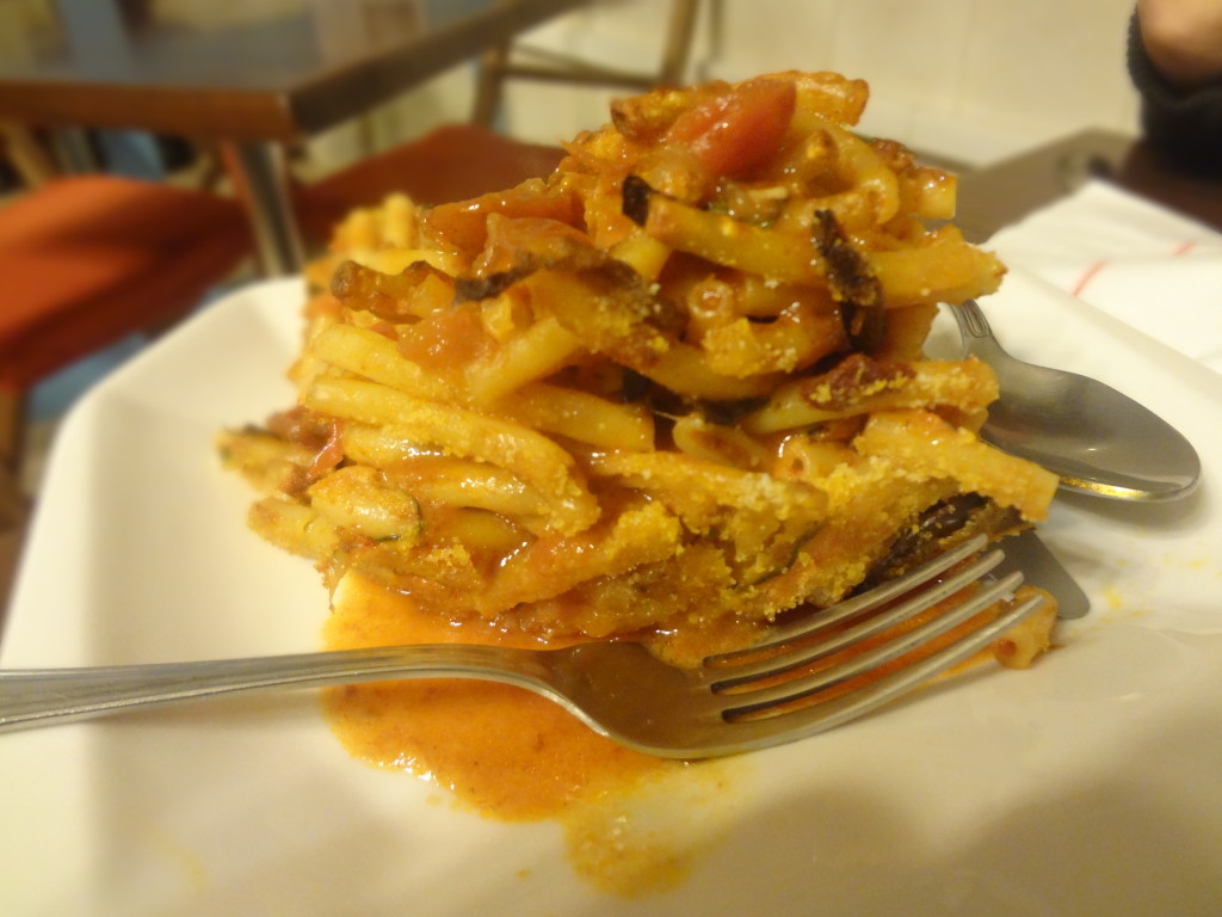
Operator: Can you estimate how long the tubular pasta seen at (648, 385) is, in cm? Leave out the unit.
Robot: 12.1
